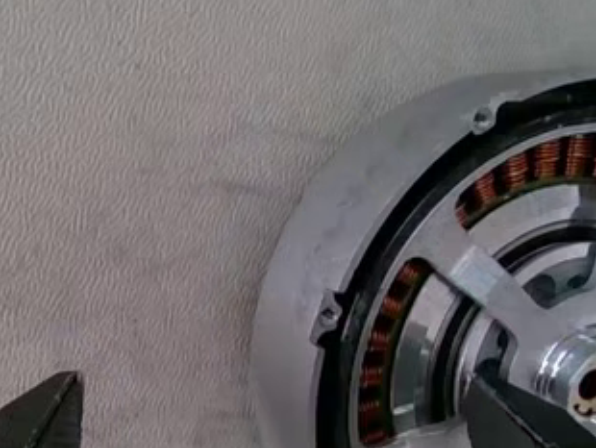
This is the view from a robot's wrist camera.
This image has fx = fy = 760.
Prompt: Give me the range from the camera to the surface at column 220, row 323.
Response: 134 mm

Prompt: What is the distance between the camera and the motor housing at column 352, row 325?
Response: 116 mm

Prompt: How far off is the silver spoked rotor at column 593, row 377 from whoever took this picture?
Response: 129 mm

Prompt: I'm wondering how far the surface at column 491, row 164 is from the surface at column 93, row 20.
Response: 65 mm

